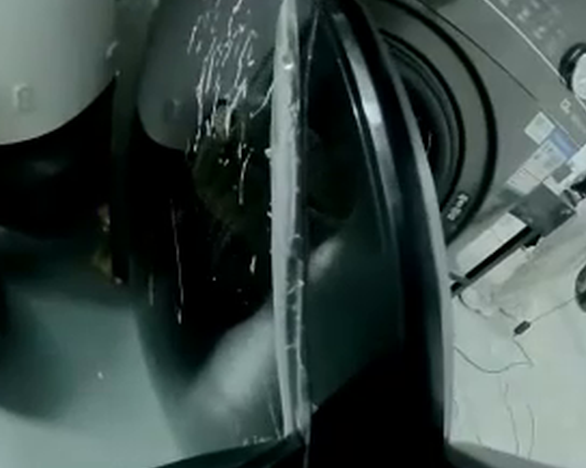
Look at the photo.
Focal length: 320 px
> Are the camera and the surface at (147, 387) less than 98 cm apart? Reply YES or NO.
YES
> How much more remote from the camera is the surface at (93, 350) than the surface at (528, 156)? Use a full sentence.
The surface at (93, 350) is more remote from the camera than the surface at (528, 156) by 24.3 cm.
> Find the depth of the surface at (100, 415). Tell me briefly.
The depth at the surface at (100, 415) is 54.1 cm.
> distance the surface at (528, 156) and the surface at (70, 279)
Use a full sentence.
Between the surface at (528, 156) and the surface at (70, 279), the distance is 91.1 cm.
> From the camera, how far is the surface at (132, 42)? Use a full sentence.
From where the picture was taken, the surface at (132, 42) is about 35.7 cm away.
> the depth at the surface at (70, 279)? Use a full sentence.
The distance between the lens and the surface at (70, 279) is 69.5 cm.
> What's the distance to the surface at (149, 387) from the camera position? Use a full sentence.
The photo places the surface at (149, 387) at a depth of 60.8 cm.
